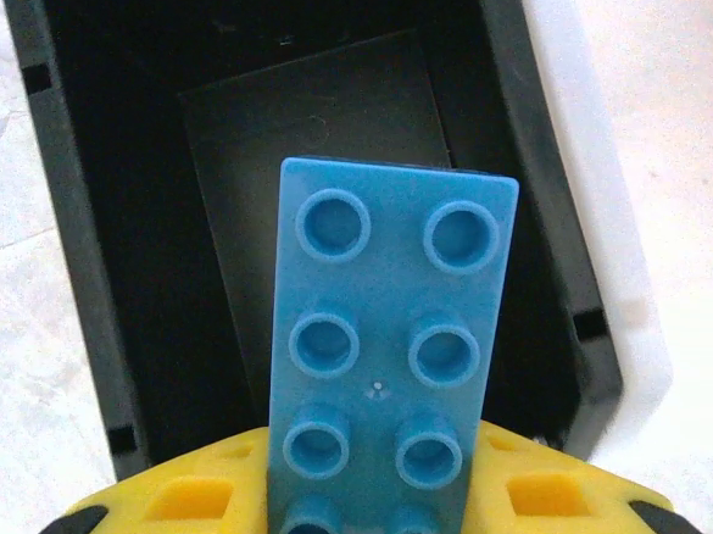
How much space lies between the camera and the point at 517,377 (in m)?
0.163

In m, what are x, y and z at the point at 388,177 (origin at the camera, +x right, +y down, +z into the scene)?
(0.004, -0.012, 0.062)

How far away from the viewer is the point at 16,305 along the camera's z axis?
0.198 meters

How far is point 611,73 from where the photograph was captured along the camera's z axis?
18.1cm

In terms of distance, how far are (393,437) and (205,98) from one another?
0.543 ft

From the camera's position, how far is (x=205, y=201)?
0.621 ft

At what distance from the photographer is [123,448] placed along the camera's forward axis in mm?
114

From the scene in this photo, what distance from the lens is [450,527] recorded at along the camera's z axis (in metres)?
0.066

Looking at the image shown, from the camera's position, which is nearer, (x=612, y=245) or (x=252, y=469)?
(x=252, y=469)

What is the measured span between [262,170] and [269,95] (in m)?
0.030

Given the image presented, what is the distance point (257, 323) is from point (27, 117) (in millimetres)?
130

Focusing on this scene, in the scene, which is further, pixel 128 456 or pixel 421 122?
pixel 421 122

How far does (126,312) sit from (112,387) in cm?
1.8

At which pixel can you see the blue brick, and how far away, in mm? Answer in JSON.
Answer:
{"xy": [386, 367], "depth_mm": 67}

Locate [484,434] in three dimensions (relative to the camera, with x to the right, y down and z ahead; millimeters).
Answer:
(22, 29, 83)

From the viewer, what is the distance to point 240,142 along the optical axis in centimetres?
19.0

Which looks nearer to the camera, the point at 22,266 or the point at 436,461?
the point at 436,461

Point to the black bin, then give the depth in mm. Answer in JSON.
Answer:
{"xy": [70, 221], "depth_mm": 116}

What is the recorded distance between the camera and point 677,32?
0.180 metres
